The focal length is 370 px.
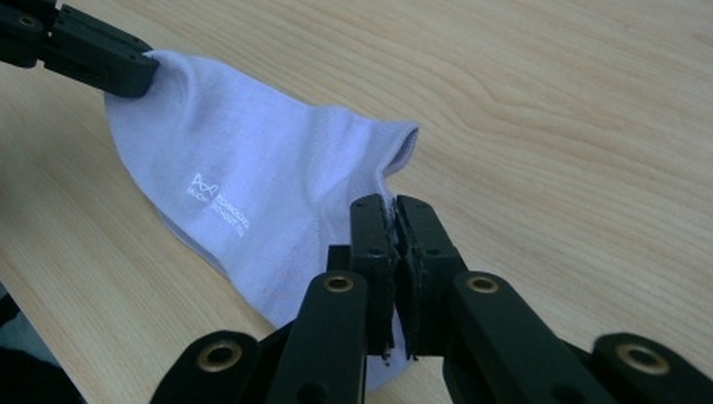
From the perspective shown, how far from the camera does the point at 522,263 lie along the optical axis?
0.551ft

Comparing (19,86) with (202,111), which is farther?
(19,86)

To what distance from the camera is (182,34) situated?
276 mm

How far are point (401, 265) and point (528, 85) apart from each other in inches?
7.00

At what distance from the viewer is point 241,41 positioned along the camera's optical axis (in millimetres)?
263

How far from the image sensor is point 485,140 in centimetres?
20.1

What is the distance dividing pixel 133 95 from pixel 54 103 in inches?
5.27

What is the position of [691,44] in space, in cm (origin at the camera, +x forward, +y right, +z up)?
(21.5, 19.9, 9.3)

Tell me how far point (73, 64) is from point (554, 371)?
0.21m

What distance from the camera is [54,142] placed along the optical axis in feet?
0.78

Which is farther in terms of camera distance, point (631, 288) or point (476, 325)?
point (631, 288)

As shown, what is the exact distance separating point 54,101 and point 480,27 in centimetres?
30.0

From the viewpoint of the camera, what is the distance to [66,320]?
0.18 meters

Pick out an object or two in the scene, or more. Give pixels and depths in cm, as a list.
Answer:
- open cuff (404, 143): 12.5 cm

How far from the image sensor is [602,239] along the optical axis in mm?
169

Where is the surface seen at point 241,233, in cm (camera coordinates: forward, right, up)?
(16.3, -5.1, -1.4)

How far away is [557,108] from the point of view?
20.5cm

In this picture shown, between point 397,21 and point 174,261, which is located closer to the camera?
point 174,261
